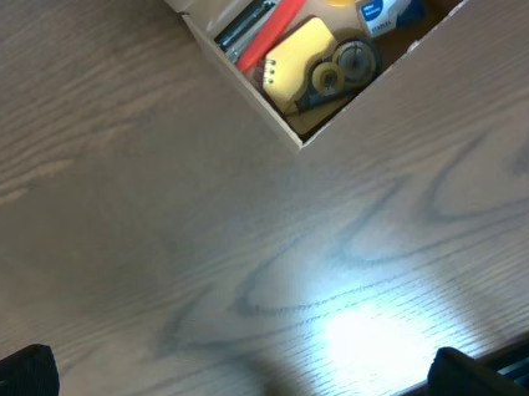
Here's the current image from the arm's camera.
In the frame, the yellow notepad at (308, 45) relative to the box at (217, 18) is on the right.
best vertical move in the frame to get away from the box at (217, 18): down
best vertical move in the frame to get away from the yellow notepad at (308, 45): down
